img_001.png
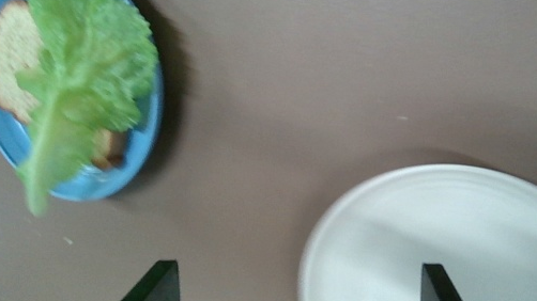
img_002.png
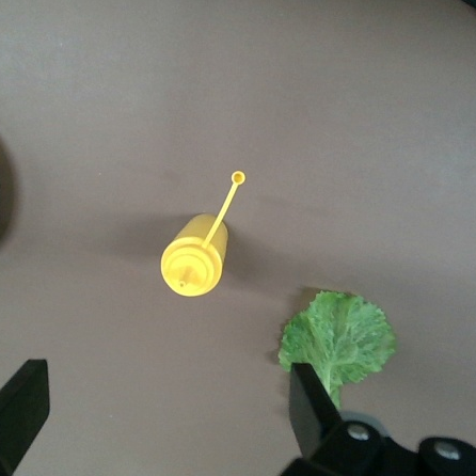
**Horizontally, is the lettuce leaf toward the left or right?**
Right

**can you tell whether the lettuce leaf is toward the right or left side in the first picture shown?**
Left

